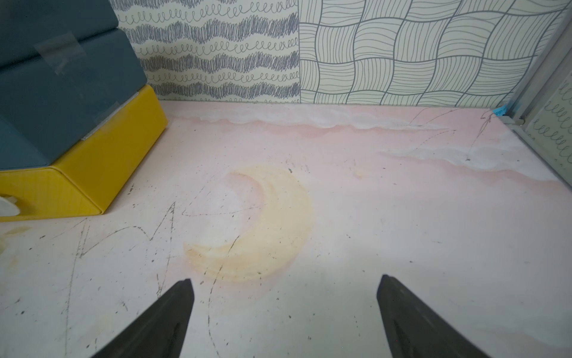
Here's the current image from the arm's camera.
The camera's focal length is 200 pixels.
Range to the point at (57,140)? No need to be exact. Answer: Approx. 199 millimetres.
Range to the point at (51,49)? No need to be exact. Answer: Approx. 198 millimetres.
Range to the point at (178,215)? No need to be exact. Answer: Approx. 241 millimetres.
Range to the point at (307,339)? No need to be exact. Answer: Approx. 149 millimetres.
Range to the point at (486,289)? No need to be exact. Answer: Approx. 162 millimetres.
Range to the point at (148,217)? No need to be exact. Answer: Approx. 242 millimetres.
